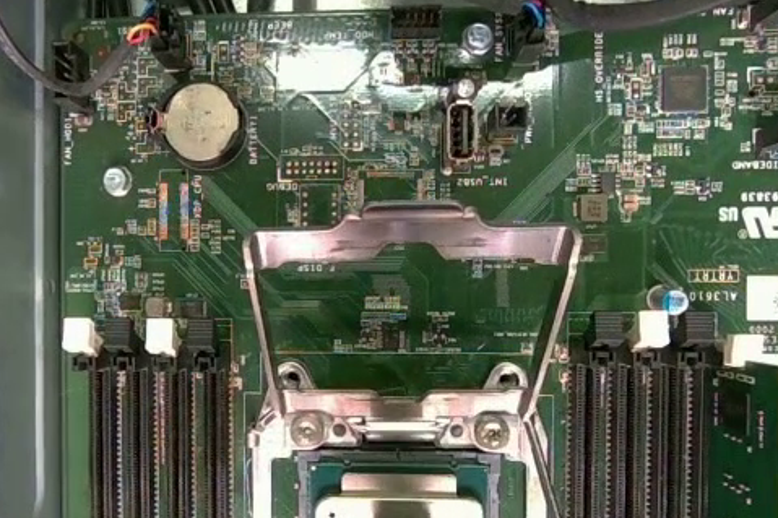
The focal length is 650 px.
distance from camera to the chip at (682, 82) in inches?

6.3 in

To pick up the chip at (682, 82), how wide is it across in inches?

0.5 in

